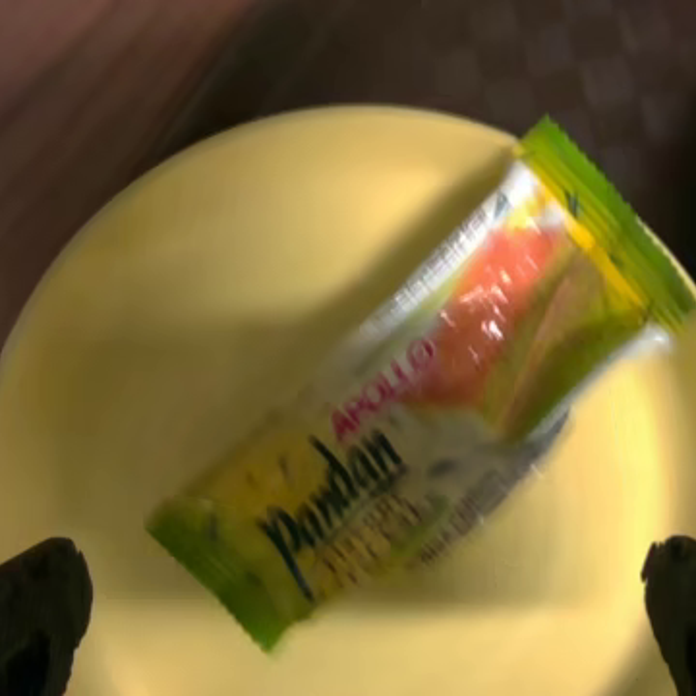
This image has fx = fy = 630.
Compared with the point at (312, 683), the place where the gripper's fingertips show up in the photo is higher.
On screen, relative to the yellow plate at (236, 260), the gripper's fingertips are lower.
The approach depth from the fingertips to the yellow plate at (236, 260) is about 9 centimetres.
